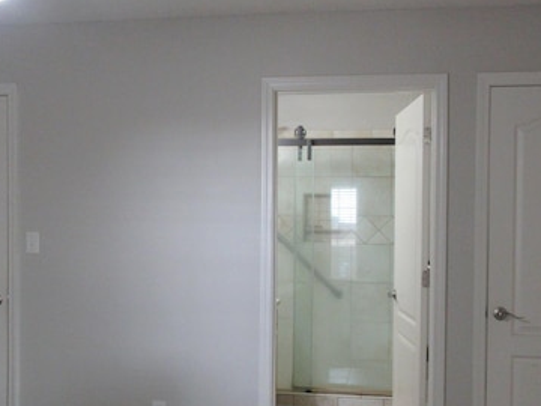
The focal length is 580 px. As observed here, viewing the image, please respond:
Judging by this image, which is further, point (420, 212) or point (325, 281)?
point (325, 281)

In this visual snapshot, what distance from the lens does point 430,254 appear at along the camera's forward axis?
2.92m

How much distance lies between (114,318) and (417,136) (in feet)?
6.17

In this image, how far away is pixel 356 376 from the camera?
14.5 ft

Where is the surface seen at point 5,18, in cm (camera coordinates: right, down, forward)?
(-138, -95, 313)

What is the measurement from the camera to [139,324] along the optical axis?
3.07m

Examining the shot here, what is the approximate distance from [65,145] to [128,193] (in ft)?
1.42

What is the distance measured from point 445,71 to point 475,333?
1283mm

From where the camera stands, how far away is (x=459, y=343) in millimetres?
2819

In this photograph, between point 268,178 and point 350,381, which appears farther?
point 350,381

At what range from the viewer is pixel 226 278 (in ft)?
9.94

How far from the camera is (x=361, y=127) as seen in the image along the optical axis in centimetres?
450

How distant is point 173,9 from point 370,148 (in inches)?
80.2

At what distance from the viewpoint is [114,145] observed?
10.3ft

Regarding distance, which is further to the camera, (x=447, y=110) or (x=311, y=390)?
(x=311, y=390)

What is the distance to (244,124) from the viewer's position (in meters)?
3.04

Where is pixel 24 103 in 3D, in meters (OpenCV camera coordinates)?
(-1.32, -0.53, 3.20)

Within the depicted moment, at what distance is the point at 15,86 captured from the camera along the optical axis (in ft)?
10.5

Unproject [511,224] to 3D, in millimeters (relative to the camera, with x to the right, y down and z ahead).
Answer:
(1160, 107, 2792)

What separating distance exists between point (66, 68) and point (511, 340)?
8.77 ft

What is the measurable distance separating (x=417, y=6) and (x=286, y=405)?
2883mm
